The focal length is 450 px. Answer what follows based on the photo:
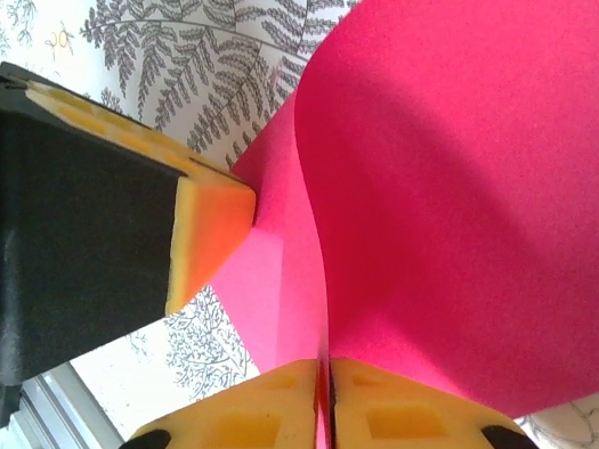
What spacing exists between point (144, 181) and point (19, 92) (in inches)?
1.23

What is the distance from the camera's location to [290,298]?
132mm

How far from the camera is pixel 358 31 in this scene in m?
0.104

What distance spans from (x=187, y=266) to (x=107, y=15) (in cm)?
11.9

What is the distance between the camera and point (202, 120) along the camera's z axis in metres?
0.145

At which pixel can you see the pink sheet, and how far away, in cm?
[498,163], 9.0 cm

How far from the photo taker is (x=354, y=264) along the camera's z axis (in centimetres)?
11.5

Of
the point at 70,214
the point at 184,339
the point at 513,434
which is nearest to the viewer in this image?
the point at 513,434

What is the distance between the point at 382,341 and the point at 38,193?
83mm

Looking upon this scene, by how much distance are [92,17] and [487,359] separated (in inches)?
7.24

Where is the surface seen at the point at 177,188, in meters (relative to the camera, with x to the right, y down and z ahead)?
(-0.026, -0.008, 0.096)

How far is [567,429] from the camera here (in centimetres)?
9.1

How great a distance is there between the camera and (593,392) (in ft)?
0.281

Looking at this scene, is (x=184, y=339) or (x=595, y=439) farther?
(x=184, y=339)

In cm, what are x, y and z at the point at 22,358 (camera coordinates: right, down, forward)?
(-5.7, 2.8, 9.5)

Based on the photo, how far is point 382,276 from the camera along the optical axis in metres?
0.110

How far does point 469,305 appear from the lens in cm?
9.8

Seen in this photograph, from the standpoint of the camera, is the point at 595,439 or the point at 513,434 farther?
the point at 595,439
